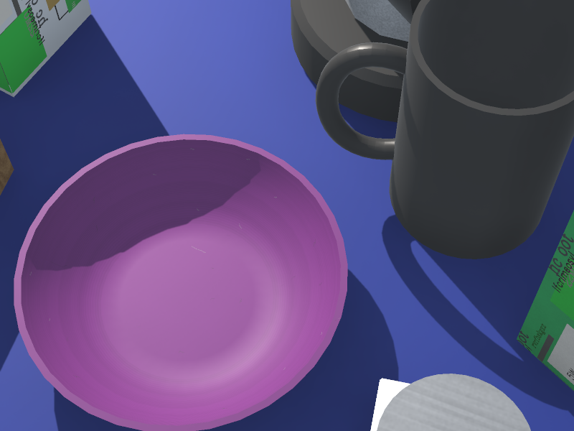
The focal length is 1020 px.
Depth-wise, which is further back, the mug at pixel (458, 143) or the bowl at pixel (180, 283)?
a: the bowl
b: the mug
a
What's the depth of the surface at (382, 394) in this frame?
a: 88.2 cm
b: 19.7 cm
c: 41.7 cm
c
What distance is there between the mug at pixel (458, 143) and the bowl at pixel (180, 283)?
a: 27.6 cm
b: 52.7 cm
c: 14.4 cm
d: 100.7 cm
c
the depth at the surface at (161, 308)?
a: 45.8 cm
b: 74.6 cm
a
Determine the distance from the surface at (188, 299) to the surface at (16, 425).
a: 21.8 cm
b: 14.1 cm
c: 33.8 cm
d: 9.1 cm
d
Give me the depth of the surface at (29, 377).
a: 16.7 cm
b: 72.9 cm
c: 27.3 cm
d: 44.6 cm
d
